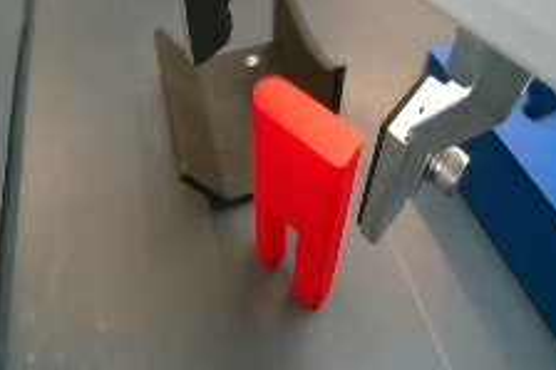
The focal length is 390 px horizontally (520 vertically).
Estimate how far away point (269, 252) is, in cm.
23.8
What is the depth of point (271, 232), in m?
0.23
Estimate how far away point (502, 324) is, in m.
0.23
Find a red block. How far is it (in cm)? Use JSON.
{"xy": [306, 157], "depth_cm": 16.6}
